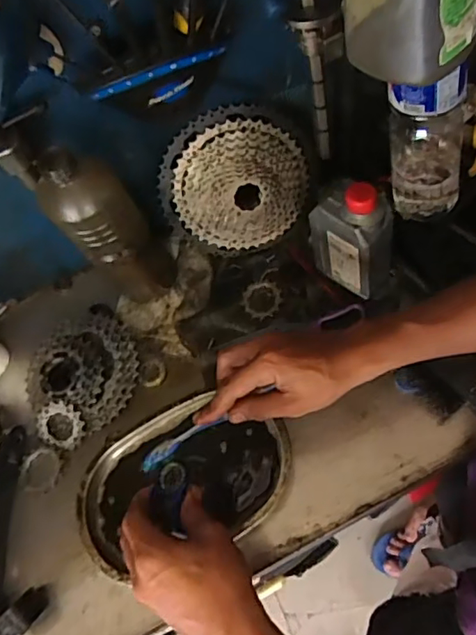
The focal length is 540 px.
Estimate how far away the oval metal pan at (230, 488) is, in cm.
57.9
